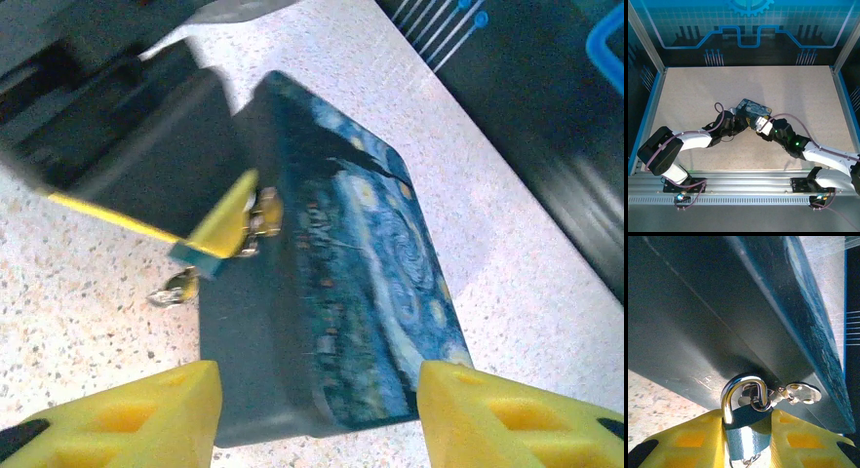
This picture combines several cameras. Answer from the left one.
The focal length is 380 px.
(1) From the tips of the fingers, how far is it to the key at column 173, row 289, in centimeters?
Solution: The gap between the jaw tips and the key at column 173, row 289 is about 8.6 centimetres.
